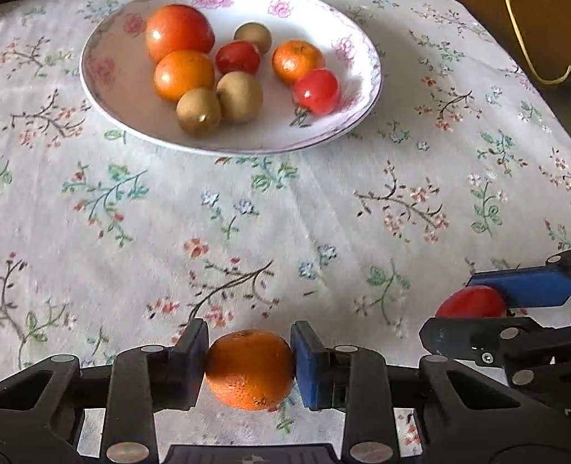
Check whether the camera can see a big tomato. Reply YES or NO. YES
Give me the depth of the white flowered plate at 342,122. 0.215 metres
Find the counter and give the pixel. 32,216
